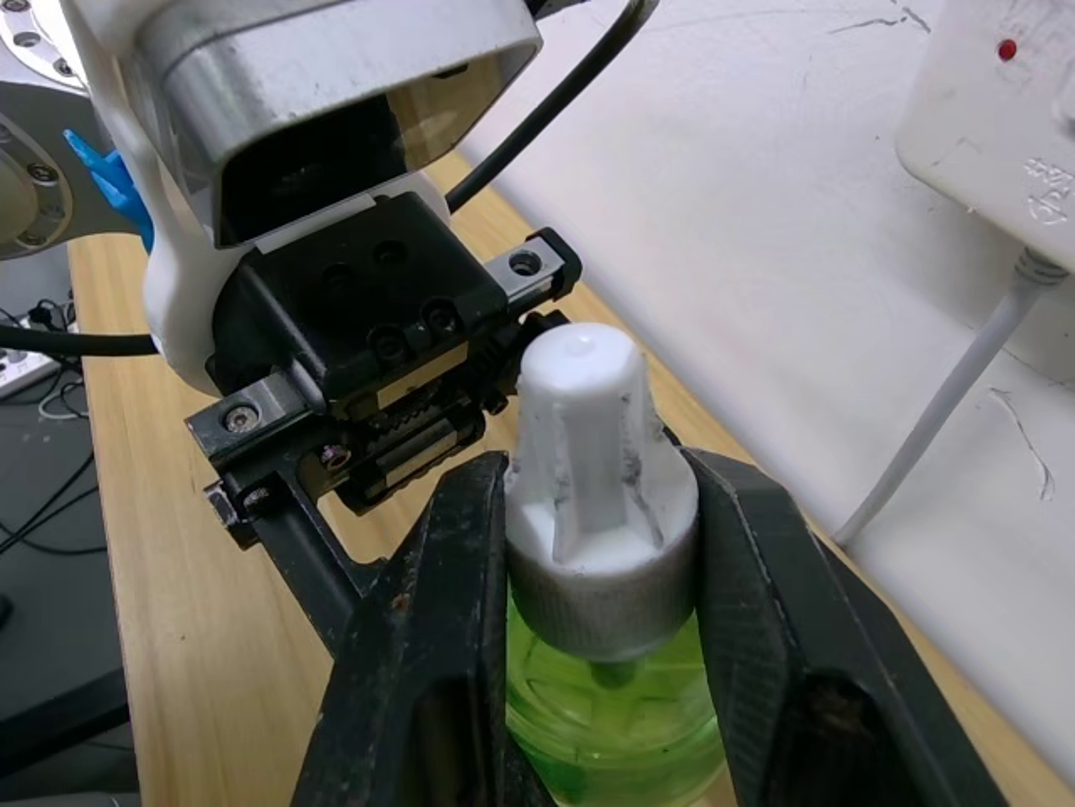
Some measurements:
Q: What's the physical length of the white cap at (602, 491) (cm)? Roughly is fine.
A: Approx. 4 centimetres
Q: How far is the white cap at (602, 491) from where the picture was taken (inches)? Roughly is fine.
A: Approx. 3 inches
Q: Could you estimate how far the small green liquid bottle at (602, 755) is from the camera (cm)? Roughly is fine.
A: Approx. 10 centimetres
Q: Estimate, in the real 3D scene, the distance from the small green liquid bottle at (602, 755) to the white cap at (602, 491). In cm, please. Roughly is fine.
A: Approx. 5 centimetres
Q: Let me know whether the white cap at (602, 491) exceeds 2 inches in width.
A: No
